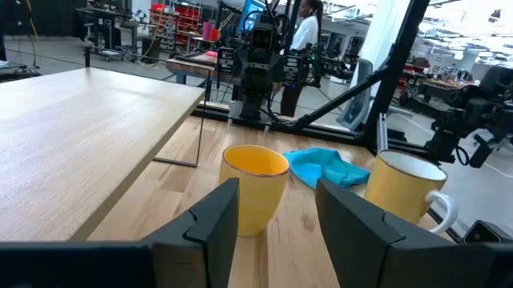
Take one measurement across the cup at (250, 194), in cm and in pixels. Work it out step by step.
True size ≈ 12.3 cm
Endpoints: (245, 235), (258, 146)
Size in pixels = √((258 − 245)² + (235 − 146)²) = 90 px
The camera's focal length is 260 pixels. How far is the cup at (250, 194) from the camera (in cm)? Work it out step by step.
Distance from the camera = focal length × true size ÷ size in pixels = 260 × 12.3 ÷ 90 = 35.5 cm
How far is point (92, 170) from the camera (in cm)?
17.2
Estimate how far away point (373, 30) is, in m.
3.263
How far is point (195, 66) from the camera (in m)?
1.665
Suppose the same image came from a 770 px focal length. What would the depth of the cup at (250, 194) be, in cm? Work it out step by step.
Distance from the camera = focal length × true size ÷ size in pixels = 770 × 12.3 ÷ 90 = 105.2 cm
